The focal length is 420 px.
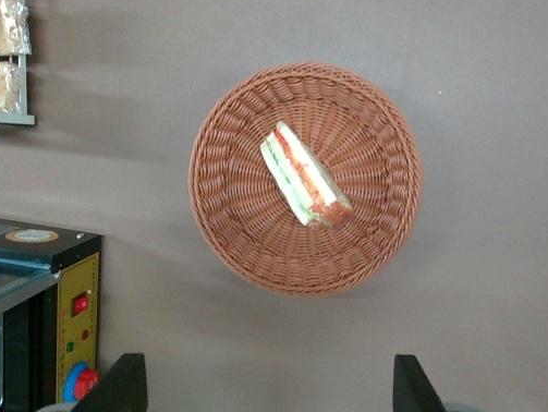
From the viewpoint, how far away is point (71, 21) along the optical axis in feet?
1.937

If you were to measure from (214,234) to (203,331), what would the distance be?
0.174m

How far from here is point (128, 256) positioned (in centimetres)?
63.5

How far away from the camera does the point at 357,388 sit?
623mm

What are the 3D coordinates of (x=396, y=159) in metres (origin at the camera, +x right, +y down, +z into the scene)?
(0.156, -0.059, 0.531)

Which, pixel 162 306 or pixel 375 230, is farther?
pixel 162 306

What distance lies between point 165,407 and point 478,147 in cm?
61.0

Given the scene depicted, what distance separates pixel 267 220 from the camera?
0.586 meters

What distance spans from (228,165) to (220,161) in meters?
0.013

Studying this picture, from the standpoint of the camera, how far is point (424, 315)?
23.31 inches

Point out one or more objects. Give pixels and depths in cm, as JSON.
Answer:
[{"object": "basket", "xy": [231, 226], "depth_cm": 58.6}, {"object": "sandwich", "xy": [304, 174], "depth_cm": 48.1}]

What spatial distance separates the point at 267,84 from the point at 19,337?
0.424 metres

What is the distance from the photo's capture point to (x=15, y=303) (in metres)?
0.459

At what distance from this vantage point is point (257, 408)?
650 mm

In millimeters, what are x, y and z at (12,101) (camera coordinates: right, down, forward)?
(-343, -136, 587)

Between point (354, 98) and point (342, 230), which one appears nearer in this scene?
point (354, 98)

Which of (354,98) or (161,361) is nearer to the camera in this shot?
(354,98)

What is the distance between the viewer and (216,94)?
1.905ft
